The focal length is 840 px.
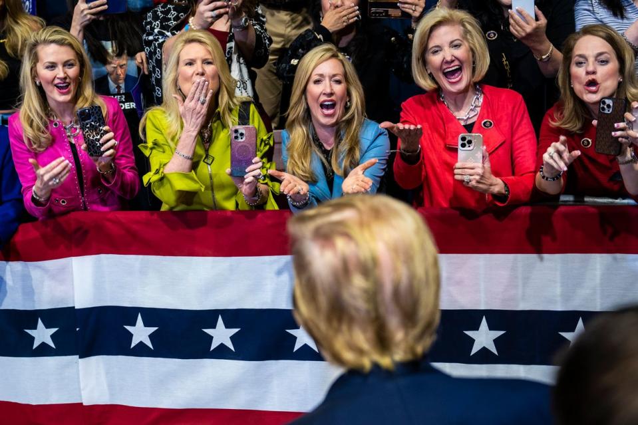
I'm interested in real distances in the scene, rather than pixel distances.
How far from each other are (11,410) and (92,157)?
1.51 m

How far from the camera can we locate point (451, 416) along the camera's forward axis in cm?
180

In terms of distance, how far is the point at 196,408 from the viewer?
454 centimetres

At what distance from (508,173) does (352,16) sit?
178cm

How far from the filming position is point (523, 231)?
4.27 m

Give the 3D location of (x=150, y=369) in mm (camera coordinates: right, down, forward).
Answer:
(-923, 858, 4586)

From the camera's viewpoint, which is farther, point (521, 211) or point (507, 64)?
point (507, 64)

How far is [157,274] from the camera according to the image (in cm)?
457

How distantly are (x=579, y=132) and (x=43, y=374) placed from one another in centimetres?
335

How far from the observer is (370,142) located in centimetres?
515

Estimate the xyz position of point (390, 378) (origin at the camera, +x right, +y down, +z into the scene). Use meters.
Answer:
(0.16, 0.37, 1.86)

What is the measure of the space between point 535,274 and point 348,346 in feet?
8.53

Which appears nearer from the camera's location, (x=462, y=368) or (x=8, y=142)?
(x=462, y=368)

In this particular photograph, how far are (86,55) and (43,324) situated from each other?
70.0 inches

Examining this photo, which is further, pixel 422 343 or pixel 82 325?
pixel 82 325

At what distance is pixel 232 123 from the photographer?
5.17 metres

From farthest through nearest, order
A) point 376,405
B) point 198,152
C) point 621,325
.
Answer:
point 198,152
point 376,405
point 621,325

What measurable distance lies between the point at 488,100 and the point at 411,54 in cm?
92

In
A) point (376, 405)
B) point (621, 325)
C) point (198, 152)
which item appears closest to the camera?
point (621, 325)

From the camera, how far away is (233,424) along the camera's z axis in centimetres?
450

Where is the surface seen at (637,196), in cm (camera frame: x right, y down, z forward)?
(165, -8, 437)

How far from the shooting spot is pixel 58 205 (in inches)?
191

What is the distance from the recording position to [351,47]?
235 inches
